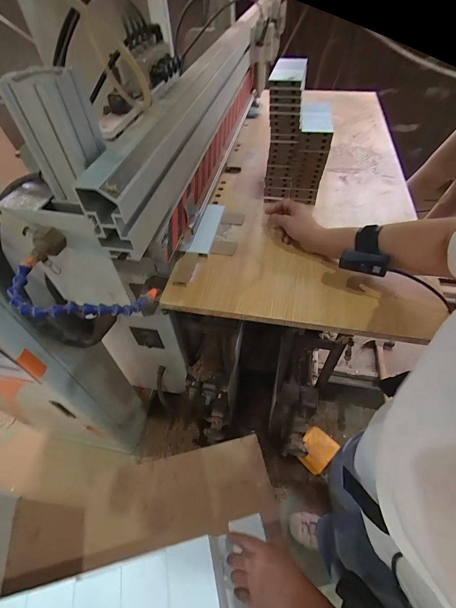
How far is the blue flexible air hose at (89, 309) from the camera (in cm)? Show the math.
Edge pixels: (10, 285), (144, 312)
Actual size ≈ 17.7 cm
Apparent size = sqrt((144 - 10)^2 + (312 - 285)^2) = 137 px
Focal length ≈ 300 px
Distance = focal length * actual size / apparent size = 300 * 17.7 / 137 = 38.8 cm
